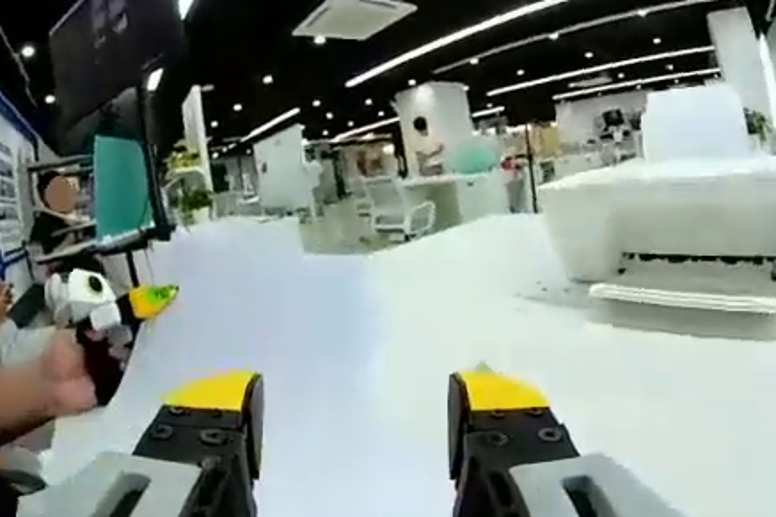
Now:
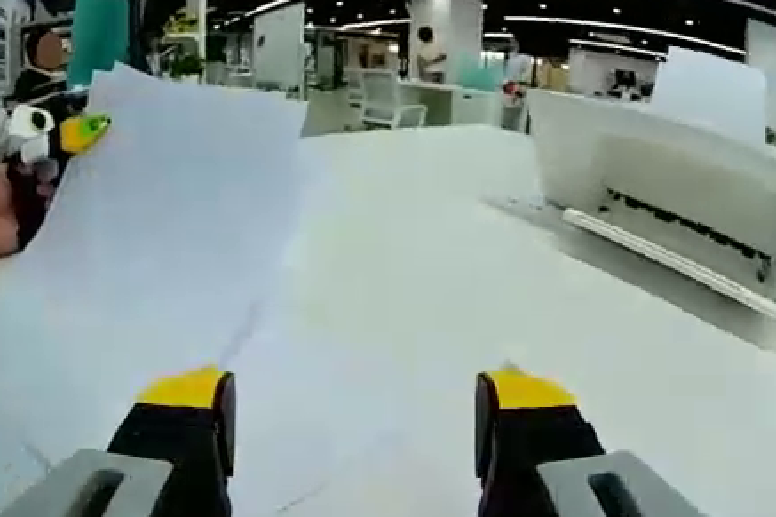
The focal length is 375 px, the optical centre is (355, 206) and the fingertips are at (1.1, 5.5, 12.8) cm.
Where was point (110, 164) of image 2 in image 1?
[174, 321]
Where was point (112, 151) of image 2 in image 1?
[175, 310]
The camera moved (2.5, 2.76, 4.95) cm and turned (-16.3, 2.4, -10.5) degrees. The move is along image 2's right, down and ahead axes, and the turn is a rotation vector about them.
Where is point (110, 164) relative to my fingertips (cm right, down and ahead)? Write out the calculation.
Same point in image 1: (174, 321)
Lens distortion: too large to triangulate
Depth by eye ~ 25.8 cm
Right of the camera ~ -20.0 cm
Down from the camera ~ -3.5 cm
Offset = (right, down, depth) - fingertips = (-20.0, -3.5, 25.8) - (1.1, 5.5, 12.8) = (-21.1, -9.0, 13.0) cm
Between the fingers? no
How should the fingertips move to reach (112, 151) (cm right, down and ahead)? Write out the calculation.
Same point in image 1: (175, 310)
Lens distortion: too large to triangulate
Depth by eye ~ 25.9 cm
Right of the camera ~ -19.9 cm
Down from the camera ~ -4.5 cm
Offset = (right, down, depth) - fingertips = (-19.9, -4.5, 25.9) - (1.1, 5.5, 12.8) = (-21.0, -10.0, 13.1) cm
Between the fingers? no
